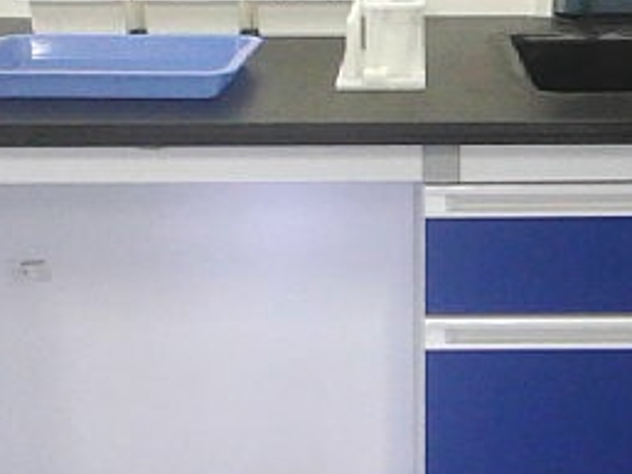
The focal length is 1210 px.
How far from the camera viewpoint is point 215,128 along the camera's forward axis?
1.214m

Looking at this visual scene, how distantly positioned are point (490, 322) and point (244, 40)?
497 mm

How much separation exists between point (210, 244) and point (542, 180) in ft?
1.891

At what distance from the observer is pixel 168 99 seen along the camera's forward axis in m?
1.317

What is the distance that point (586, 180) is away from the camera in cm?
122.3

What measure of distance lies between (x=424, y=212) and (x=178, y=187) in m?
0.484

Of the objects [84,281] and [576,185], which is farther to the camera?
[84,281]

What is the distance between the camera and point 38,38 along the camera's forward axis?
1.558m

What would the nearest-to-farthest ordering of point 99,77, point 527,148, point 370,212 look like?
1. point 527,148
2. point 99,77
3. point 370,212

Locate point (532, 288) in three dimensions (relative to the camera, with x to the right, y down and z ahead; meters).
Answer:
(0.227, 0.055, 1.264)

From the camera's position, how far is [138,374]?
1723 millimetres

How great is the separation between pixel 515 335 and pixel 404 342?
416 mm

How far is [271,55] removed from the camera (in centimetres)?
158.5

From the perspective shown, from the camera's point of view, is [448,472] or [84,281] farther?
[84,281]

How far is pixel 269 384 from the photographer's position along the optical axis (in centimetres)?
171.7

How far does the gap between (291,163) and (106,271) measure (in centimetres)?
53.7

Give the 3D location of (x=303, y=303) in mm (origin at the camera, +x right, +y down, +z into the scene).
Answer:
(-17, 93, 1678)

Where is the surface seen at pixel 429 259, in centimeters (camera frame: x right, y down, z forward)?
(11.8, 2.4, 126.2)

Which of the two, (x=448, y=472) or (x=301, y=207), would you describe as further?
(x=301, y=207)

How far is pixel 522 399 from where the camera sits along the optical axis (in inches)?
51.26

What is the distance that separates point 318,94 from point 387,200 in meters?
0.313

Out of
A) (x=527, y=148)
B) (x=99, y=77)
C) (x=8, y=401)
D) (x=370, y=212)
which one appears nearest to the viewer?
(x=527, y=148)

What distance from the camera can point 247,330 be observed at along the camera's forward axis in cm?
169.4
